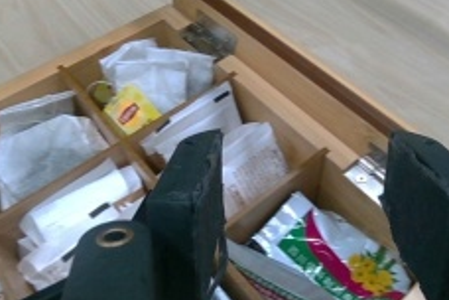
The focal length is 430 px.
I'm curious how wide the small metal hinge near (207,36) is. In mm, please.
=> About 20 mm
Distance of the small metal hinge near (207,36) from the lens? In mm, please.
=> About 257 mm
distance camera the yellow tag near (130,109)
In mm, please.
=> About 237 mm
